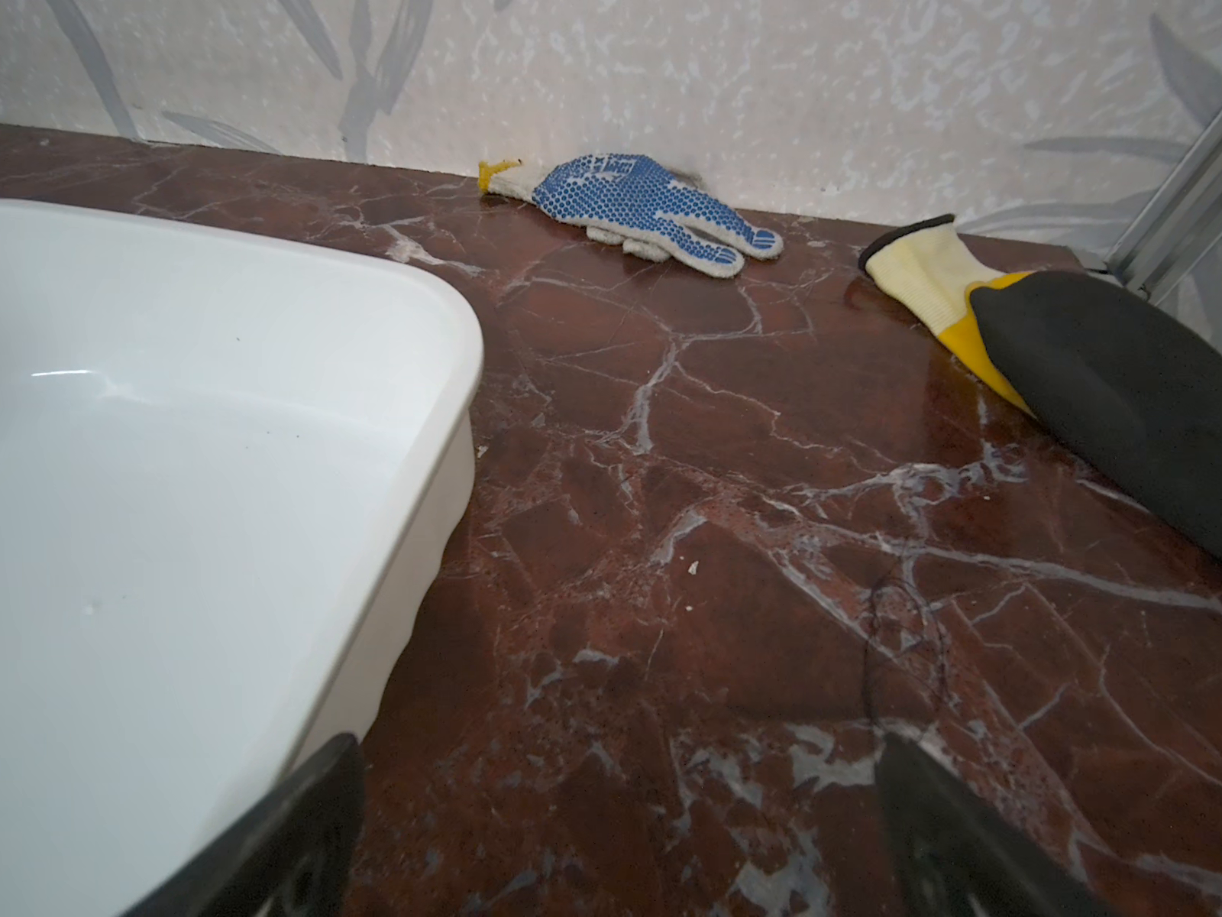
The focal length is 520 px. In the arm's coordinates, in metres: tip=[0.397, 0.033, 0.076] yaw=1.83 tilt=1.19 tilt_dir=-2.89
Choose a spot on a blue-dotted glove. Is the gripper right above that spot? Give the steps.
Blue-dotted glove: at (645, 207)
Where the gripper would land: (613, 823)
Offset right in the image ≈ 0.015 m
Offset up in the image ≈ 0.315 m
Image right, in the arm's axes = (cos(yaw), sin(yaw)) = (cos(1.83), sin(1.83)) = (-0.256, 0.967)
Image up, in the arm's axes = (-sin(yaw), cos(yaw)) = (-0.967, -0.256)
Move = offset right * image right + offset up * image up = 0.015 * (-0.256, 0.967) + 0.315 * (-0.967, -0.256) = (-0.308, -0.066) m
Goal = tip + move = (0.397, 0.033) + (-0.308, -0.066) = (0.089, -0.033) m
Distance to move = sqrt((-0.308)^2 + (-0.066)^2) = 0.315 m
Lined up (within 0.02 m)? 0.315 >= 0.02, so no
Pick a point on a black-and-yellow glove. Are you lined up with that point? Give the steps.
Black-and-yellow glove: at (1170, 429)
Where the gripper would land: (613, 823)
Offset right in the image ≈ 0.229 m
Offset up in the image ≈ 0.129 m
Image right, in the arm's axes = (cos(yaw), sin(yaw)) = (cos(1.83), sin(1.83)) = (-0.256, 0.967)
Image up, in the arm's axes = (-sin(yaw), cos(yaw)) = (-0.967, -0.256)
Move = offset right * image right + offset up * image up = 0.229 * (-0.256, 0.967) + 0.129 * (-0.967, -0.256) = (-0.183, 0.188) m
Goal = tip + move = (0.397, 0.033) + (-0.183, 0.188) = (0.214, 0.221) m
Distance to move = sqrt((-0.183)^2 + 0.188^2) = 0.262 m
Lined up (within 0.02 m)? 0.262 >= 0.02, so no
